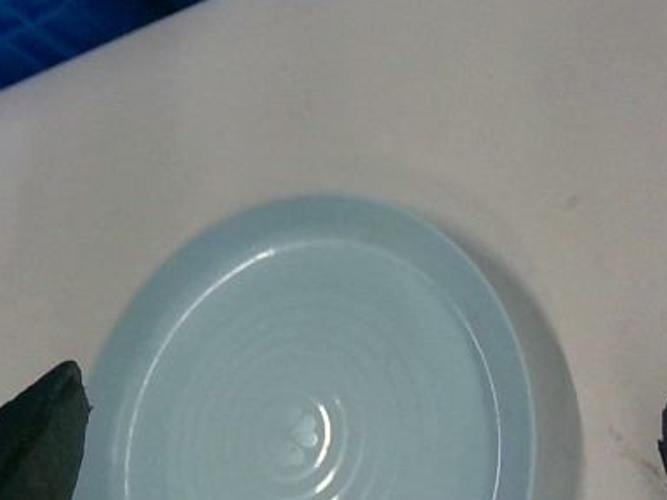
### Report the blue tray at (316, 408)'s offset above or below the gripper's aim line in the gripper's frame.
The gripper should go 114 millimetres down.

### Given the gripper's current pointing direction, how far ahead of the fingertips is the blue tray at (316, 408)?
The blue tray at (316, 408) is 113 millimetres ahead.

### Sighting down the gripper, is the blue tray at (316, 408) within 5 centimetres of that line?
no

